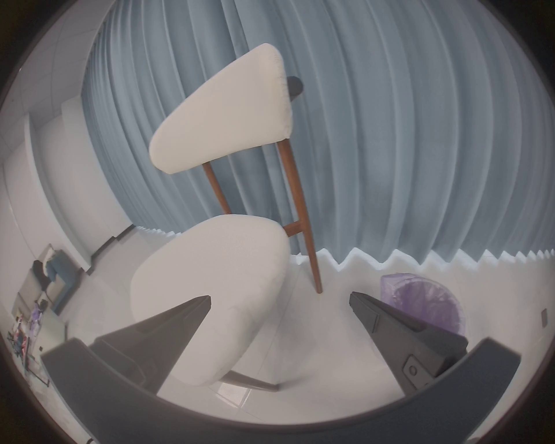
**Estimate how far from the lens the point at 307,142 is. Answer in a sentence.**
I'd estimate 49.7cm.

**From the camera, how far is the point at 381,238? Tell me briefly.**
52.9cm from the camera.

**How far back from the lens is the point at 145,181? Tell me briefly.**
Close to 89.2cm.

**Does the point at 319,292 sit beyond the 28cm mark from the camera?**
yes

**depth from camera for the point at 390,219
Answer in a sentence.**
I'd say 45.8cm.

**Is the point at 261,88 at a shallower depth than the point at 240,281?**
yes

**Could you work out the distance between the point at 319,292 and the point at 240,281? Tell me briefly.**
Around 45.9cm.

